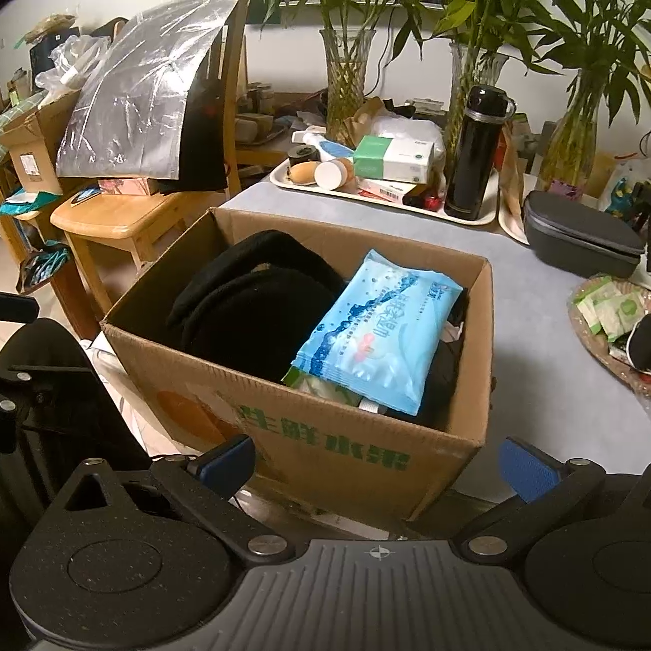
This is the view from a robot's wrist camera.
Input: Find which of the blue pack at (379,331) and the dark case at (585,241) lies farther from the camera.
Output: The dark case.
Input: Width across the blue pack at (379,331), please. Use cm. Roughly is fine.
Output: 7 cm.
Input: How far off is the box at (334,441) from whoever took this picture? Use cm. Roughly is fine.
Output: 22 cm.
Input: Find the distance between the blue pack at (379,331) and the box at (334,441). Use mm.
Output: 75 mm.
